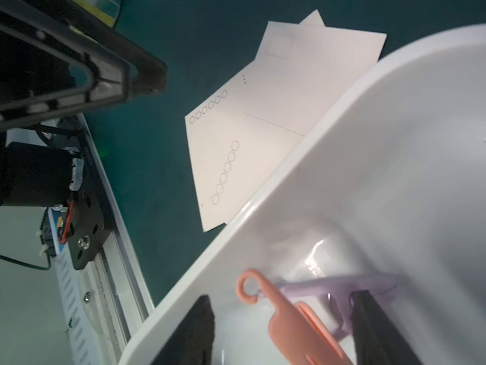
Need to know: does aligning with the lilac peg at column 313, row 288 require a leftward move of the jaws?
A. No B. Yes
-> A
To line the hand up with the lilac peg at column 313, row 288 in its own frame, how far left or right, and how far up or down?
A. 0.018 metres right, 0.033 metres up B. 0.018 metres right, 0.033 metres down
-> B
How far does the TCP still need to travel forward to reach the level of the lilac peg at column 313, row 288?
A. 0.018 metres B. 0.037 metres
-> B
